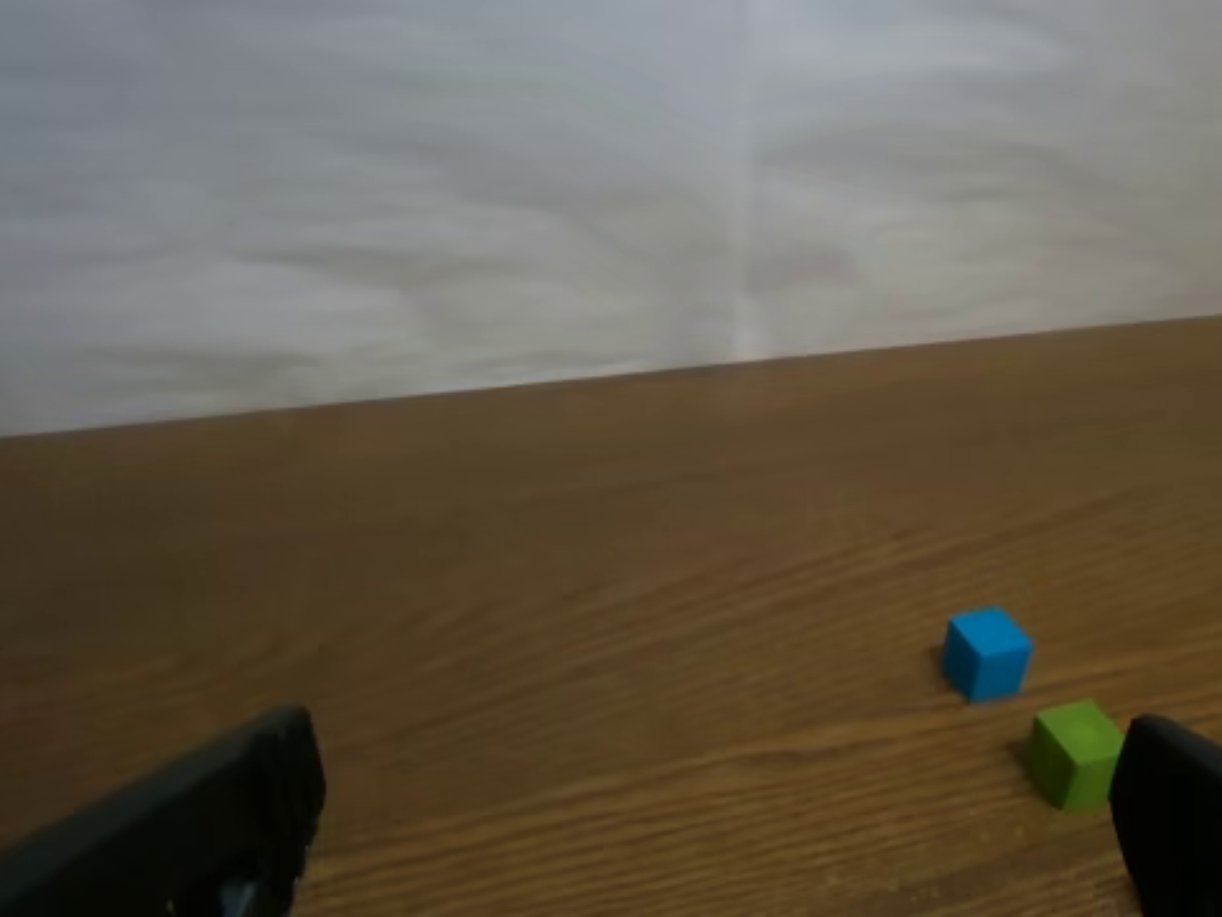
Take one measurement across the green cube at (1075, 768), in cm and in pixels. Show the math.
Actual span ≈ 3.9 cm
Opposite edges: (1075, 704), (1075, 811)
Span in the image = 811 - 704 = 107 px
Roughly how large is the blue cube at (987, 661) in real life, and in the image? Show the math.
Actual span ≈ 3.8 cm
Opposite edges: (987, 610), (987, 699)
Span in the image = 699 - 610 = 89 px
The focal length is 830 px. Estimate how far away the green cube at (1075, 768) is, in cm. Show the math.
Depth = focal length × actual span / span in the image = 830 × 3.9 / 107 = 30.3 cm
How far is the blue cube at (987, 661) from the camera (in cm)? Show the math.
Depth = focal length × actual span / span in the image = 830 × 3.8 / 89 = 35.4 cm
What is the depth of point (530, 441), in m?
0.559
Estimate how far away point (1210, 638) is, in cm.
40.1
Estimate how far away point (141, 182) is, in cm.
49.8
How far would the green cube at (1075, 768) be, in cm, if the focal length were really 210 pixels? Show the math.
Depth = focal length × actual span / span in the image = 210 × 3.9 / 107 = 7.7 cm
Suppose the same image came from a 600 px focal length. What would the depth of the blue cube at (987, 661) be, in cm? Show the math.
Depth = focal length × actual span / span in the image = 600 × 3.8 / 89 = 25.6 cm
